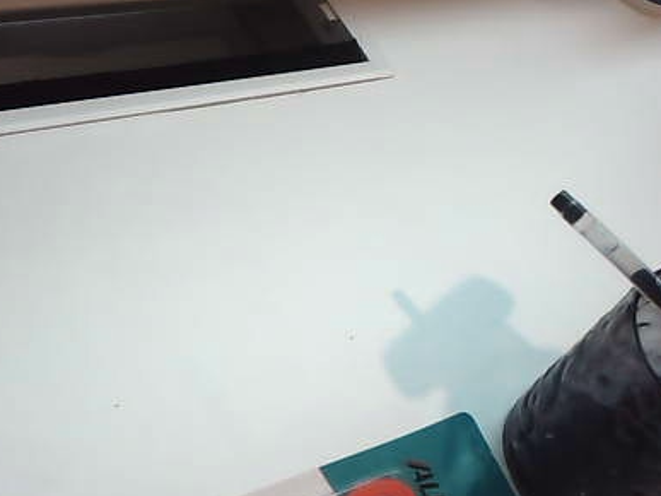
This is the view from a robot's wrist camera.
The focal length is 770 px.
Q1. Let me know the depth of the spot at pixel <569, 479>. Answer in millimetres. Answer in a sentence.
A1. In this image, the depth of the spot at pixel <569, 479> is roughly 295 mm.

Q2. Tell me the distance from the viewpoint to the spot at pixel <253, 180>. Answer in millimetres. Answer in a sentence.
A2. From the viewpoint of this photo, the spot at pixel <253, 180> is 381 mm away.

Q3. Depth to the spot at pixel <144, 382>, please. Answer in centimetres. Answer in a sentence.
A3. The z-distance from the camera to the spot at pixel <144, 382> is 30.2 cm.

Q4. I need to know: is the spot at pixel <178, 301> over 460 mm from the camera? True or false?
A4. false

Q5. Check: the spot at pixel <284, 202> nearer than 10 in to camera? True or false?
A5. false

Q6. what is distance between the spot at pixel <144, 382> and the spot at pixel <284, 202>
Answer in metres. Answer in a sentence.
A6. The vector from the spot at pixel <144, 382> to the spot at pixel <284, 202> has a length of 0.119 m.

